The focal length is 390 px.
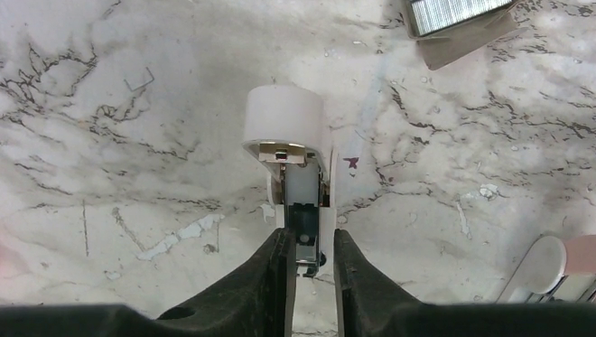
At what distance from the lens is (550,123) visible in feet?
0.509

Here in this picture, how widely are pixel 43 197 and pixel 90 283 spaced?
2.02 inches

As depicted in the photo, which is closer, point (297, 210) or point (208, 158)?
point (297, 210)

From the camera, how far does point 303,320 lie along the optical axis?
0.667ft

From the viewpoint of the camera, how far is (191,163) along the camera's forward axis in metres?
0.186

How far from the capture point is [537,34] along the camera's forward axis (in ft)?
0.482

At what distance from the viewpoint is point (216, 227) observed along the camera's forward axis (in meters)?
0.194

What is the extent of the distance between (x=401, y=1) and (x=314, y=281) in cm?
13.3

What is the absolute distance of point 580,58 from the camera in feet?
0.481

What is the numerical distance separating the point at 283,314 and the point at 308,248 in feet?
0.198

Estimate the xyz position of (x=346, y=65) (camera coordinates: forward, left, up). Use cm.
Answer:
(16.2, -2.0, 4.2)

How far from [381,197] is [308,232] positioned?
0.039 m

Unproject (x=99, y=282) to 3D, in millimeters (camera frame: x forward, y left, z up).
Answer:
(215, 106, -62)

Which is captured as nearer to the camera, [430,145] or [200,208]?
[430,145]

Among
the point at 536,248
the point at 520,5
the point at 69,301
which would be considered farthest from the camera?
the point at 69,301

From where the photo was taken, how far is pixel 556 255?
0.152 m

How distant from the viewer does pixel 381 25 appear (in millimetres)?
155

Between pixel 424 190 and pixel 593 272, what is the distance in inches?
2.78

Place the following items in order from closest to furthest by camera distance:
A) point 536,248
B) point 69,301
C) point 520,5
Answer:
1. point 520,5
2. point 536,248
3. point 69,301

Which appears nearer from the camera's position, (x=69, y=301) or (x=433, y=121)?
(x=433, y=121)

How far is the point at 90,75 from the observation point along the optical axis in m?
0.180

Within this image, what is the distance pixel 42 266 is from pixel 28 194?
4.2cm

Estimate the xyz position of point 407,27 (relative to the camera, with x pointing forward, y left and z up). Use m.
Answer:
(0.153, -0.043, 0.055)
